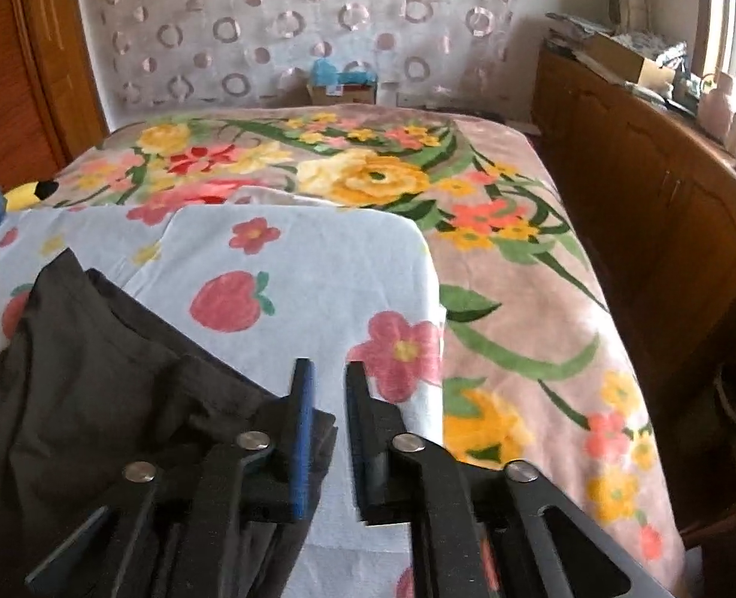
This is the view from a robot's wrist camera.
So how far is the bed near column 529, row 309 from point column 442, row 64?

My estimate is 147.2 centimeters.

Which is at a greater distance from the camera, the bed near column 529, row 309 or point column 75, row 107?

That would be point column 75, row 107.

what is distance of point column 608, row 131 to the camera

It's 105.1 centimeters away.

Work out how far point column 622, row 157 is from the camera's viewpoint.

Point column 622, row 157 sits about 100.2 centimeters away.

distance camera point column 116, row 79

The camera is 144.1 centimeters from point column 116, row 79.

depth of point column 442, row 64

I'd say 148.4 centimeters.

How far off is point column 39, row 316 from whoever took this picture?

Its depth is about 14.4 centimeters.

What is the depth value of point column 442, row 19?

Looks like 132.3 centimeters.

